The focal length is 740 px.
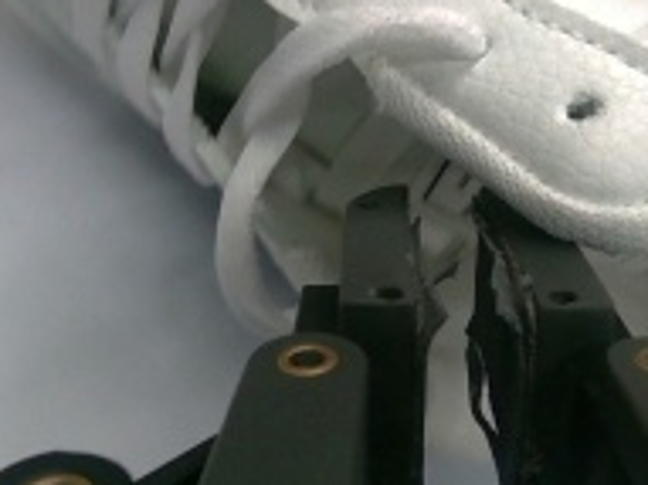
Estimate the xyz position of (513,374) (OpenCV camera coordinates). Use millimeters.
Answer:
(23, 16, 86)

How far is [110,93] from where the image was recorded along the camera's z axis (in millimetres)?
207

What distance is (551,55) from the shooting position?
0.313 feet

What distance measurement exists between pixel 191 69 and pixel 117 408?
0.223 feet

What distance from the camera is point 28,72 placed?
0.675ft

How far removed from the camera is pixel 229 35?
12.6 cm

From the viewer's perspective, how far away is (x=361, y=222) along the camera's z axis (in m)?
0.102

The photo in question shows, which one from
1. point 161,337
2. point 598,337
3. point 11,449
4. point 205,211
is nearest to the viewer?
point 598,337

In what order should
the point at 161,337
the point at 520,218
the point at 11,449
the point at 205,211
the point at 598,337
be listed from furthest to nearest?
1. the point at 205,211
2. the point at 161,337
3. the point at 11,449
4. the point at 520,218
5. the point at 598,337

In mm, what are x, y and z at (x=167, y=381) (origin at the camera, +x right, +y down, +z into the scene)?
(-32, 29, 155)

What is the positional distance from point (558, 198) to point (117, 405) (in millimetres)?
98

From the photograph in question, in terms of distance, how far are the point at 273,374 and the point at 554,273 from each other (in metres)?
0.037

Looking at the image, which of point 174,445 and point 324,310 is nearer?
point 324,310

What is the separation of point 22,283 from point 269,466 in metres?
0.118

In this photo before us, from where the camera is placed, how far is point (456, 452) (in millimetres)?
156

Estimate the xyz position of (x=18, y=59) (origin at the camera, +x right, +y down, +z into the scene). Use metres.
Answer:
(-0.081, -0.049, 0.208)

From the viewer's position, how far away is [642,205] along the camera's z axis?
92mm

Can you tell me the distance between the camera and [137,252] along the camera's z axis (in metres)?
0.174

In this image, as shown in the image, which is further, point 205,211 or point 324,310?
point 205,211

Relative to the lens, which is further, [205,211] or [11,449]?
[205,211]

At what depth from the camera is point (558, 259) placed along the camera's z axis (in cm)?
9.0

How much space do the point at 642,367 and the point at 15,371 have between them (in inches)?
4.83
